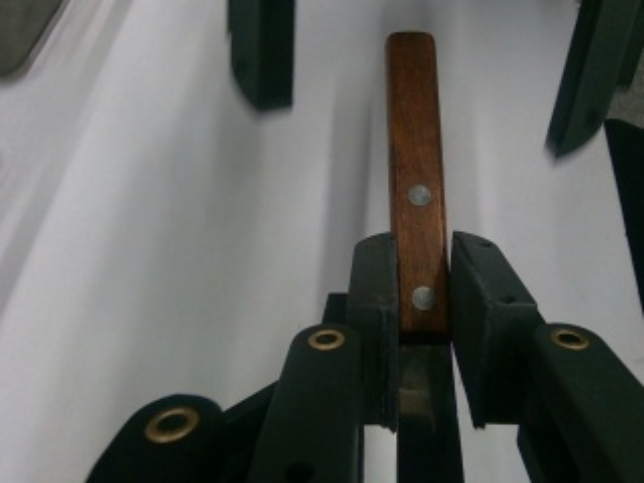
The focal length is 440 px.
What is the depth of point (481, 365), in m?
0.07
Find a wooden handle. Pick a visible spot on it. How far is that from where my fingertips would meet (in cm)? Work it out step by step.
Where the fingertips would meet: pixel (419, 270), depth ≈ 11.4 cm
Wooden handle: pixel (415, 180), depth ≈ 9.5 cm
Forward = object depth - fingertip depth = 9.5 - 11.4 = -1.9 cm
Right of the fingertips ≈ -0.2 cm
Down from the fingertips ≈ -2.1 cm
Total distance = √(forward² + right² + down²) = √((-1.9)² + (-0.2)² + (-2.1)²) = 2.8 cm
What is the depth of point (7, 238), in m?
0.17
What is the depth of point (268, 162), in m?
0.19
